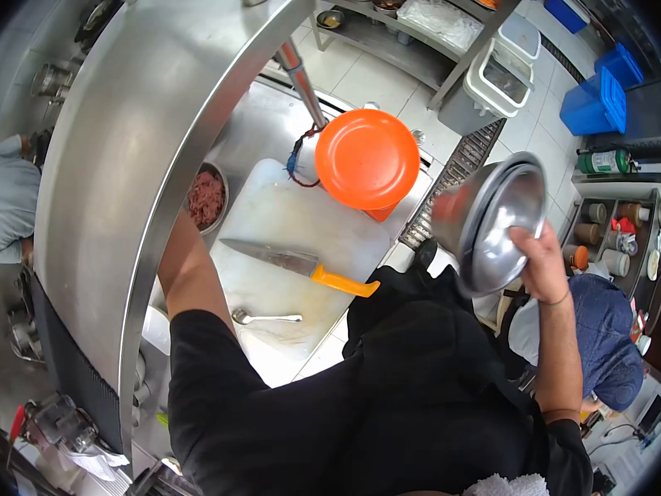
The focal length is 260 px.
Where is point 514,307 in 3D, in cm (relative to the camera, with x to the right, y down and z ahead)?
(79.1, 25.1, 85.5)

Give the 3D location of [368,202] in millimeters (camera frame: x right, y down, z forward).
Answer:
(57, -69, 377)

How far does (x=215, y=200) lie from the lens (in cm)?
52.6

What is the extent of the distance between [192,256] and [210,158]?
1.049ft

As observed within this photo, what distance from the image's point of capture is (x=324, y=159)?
374 millimetres

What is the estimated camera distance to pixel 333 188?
1.248ft

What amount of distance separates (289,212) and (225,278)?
0.747 ft

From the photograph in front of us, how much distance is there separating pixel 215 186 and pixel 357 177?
33.6cm

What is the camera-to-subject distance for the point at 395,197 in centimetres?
38.6

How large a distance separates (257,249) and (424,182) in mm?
405

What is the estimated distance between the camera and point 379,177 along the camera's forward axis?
359 mm

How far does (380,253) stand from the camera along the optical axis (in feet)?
1.755

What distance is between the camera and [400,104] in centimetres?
126.8

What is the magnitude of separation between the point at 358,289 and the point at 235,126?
48.8 cm

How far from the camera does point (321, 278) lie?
0.526 metres

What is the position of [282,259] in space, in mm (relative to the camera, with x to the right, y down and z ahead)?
(-105, 25, 549)

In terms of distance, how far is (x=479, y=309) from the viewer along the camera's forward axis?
1319mm
